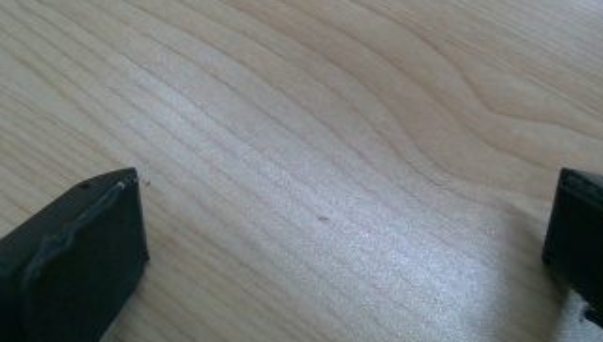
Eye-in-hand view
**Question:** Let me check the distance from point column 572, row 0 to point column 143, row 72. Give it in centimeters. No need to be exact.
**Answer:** The direct distance between point column 572, row 0 and point column 143, row 72 works out to 14 cm.

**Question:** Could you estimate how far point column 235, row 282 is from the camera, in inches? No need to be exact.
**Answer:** The distance from the camera to point column 235, row 282 is 4 in.

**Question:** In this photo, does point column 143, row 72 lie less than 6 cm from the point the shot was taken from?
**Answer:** no

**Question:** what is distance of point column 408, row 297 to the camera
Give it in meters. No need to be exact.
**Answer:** From the lens, point column 408, row 297 is about 0.10 m away.

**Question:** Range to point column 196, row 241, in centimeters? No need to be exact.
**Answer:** Point column 196, row 241 is at a depth of 10 cm.

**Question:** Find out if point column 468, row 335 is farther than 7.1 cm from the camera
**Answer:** yes

